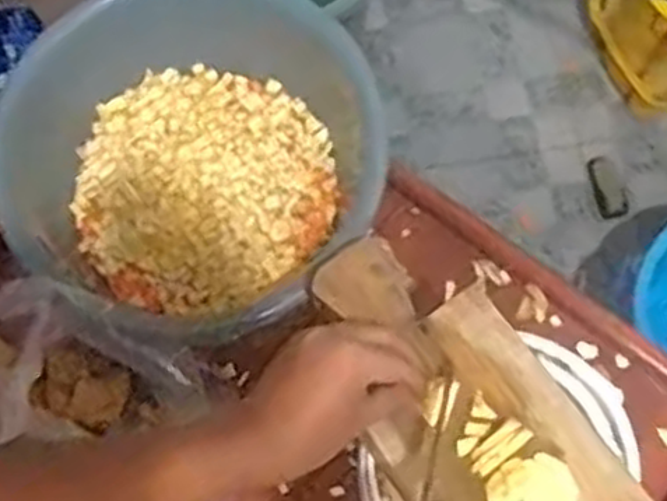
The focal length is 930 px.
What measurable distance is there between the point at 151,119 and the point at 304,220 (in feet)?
0.527

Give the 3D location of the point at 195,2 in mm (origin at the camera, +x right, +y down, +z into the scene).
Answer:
(-114, -204, 770)

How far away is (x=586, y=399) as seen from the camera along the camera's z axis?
0.617m

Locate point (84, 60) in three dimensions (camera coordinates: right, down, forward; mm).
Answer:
(-204, -155, 766)

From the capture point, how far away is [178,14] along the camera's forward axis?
0.771 metres

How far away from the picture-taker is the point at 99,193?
816 mm

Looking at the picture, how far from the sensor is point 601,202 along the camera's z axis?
147.5 cm

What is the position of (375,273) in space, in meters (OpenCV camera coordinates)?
(0.029, 0.016, 0.634)

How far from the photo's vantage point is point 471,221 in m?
0.853

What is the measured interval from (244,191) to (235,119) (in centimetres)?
7.4

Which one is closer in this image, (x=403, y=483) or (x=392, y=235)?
(x=403, y=483)

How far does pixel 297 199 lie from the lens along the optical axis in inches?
32.09

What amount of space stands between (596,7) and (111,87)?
94.8 centimetres

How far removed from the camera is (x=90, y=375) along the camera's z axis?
771 mm

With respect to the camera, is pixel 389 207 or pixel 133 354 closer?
pixel 133 354

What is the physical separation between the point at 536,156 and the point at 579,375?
3.087ft

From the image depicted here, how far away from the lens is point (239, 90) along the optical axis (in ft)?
2.788

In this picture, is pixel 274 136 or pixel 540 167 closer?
pixel 274 136

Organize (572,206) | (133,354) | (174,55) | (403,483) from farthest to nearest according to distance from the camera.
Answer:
(572,206)
(174,55)
(133,354)
(403,483)

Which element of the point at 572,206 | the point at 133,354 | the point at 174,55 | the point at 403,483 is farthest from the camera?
the point at 572,206

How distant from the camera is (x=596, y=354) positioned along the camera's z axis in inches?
32.03

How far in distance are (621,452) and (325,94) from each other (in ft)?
1.791
